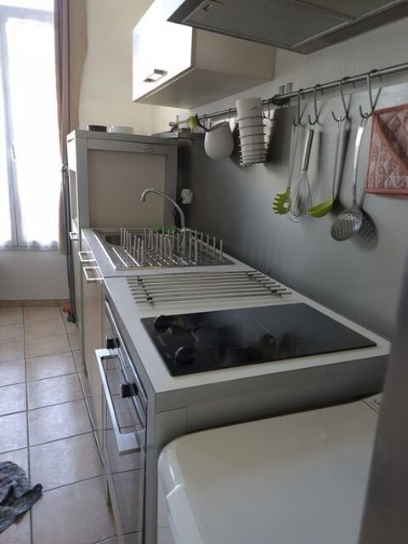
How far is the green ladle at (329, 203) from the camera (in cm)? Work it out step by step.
Opposite edges: (343, 121), (311, 216)
True span parallel to the image plane ≈ 28.9 cm
Span in pixels = √((343 − 311)² + (216 − 121)²) = 100 px
Focal length ≈ 360 px
Depth = focal length × true span / span in pixels = 360 × 28.9 / 100 = 104.0 cm
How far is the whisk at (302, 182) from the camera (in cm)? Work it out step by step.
Opposite edges: (314, 129), (296, 222)
True span parallel to the image plane ≈ 28.9 cm
Span in pixels = √((314 − 296)² + (222 − 129)²) = 95 px
Depth = focal length × true span / span in pixels = 360 × 28.9 / 95 = 109.5 cm
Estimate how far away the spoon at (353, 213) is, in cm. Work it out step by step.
Opposite edges: (364, 120), (333, 239)
True span parallel to the image plane ≈ 31.7 cm
Span in pixels = √((364 − 333)² + (239 − 120)²) = 123 px
Depth = focal length × true span / span in pixels = 360 × 31.7 / 123 = 92.8 cm
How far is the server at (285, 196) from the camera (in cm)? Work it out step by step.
Opposite edges: (294, 124), (283, 215)
True span parallel to the image plane ≈ 29.6 cm
Span in pixels = √((294 − 283)² + (215 − 124)²) = 92 px
Depth = focal length × true span / span in pixels = 360 × 29.6 / 92 = 115.8 cm
